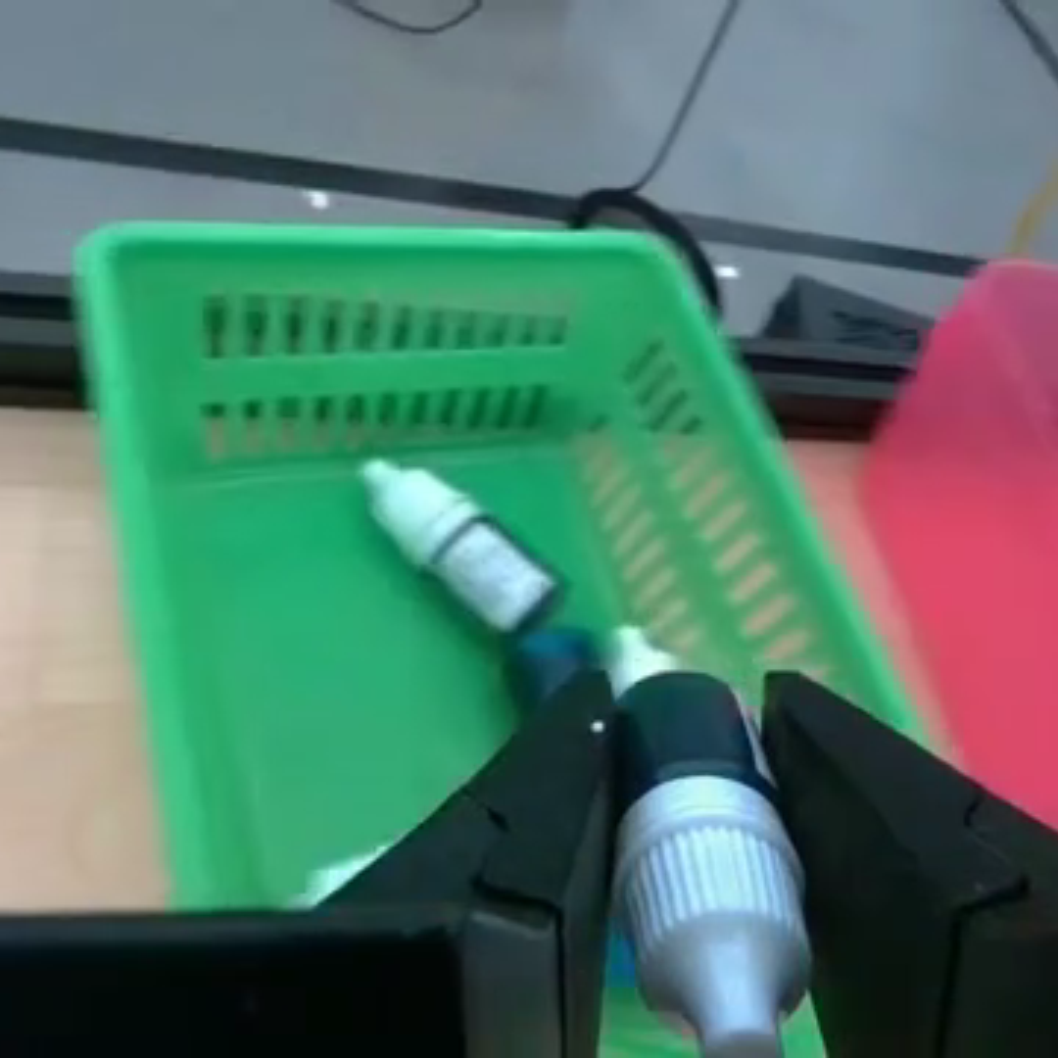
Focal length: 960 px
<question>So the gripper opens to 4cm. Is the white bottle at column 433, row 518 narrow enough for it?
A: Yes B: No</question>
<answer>A: Yes</answer>
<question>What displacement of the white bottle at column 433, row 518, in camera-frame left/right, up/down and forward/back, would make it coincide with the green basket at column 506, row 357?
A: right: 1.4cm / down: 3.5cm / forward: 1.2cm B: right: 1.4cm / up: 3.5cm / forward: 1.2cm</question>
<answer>B: right: 1.4cm / up: 3.5cm / forward: 1.2cm</answer>
